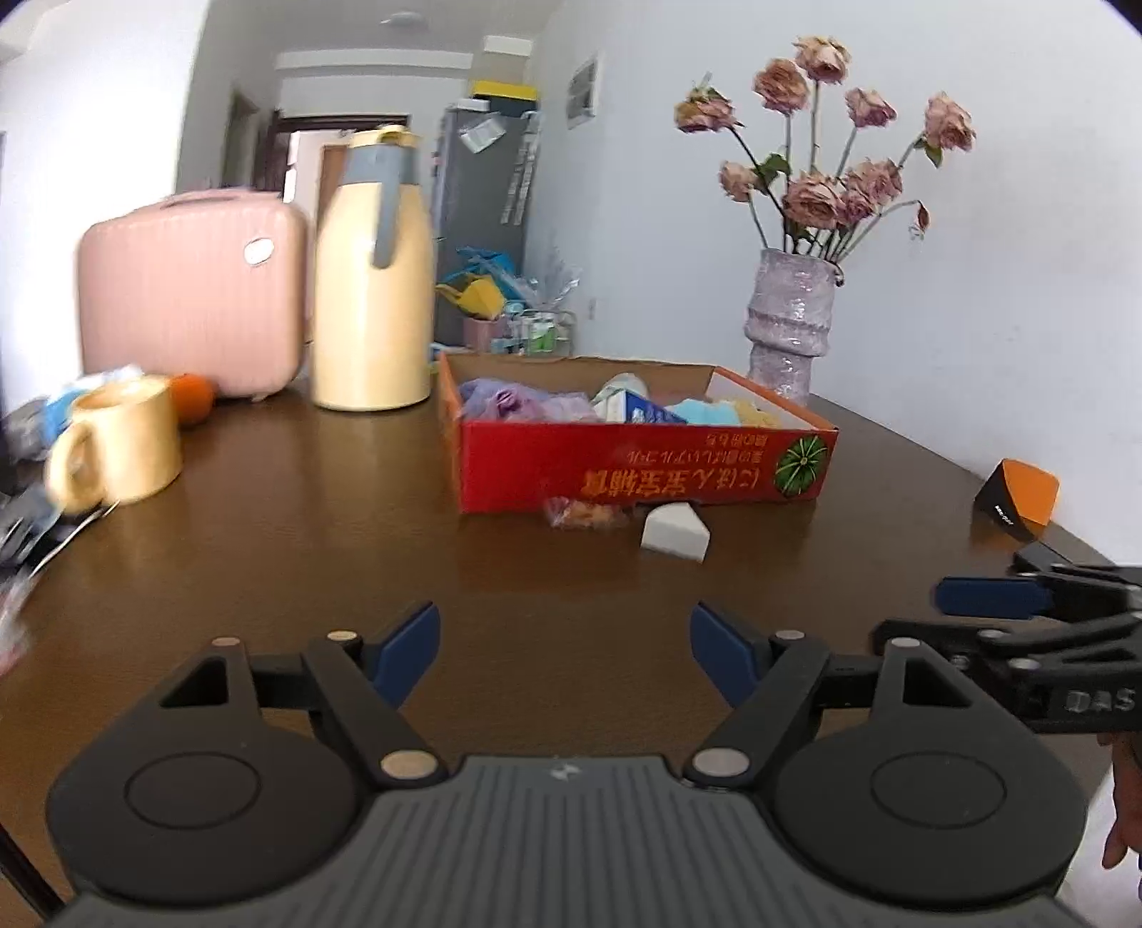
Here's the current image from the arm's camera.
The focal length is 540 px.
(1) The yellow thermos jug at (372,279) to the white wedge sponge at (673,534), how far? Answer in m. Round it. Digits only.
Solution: 0.39
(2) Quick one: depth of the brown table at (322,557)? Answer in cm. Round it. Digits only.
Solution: 30
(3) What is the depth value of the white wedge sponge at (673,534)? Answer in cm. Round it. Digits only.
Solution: 34
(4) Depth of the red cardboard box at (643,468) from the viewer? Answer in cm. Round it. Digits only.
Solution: 38
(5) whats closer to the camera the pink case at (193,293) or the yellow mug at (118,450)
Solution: yellow mug
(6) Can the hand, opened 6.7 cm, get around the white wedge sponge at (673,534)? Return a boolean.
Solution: True
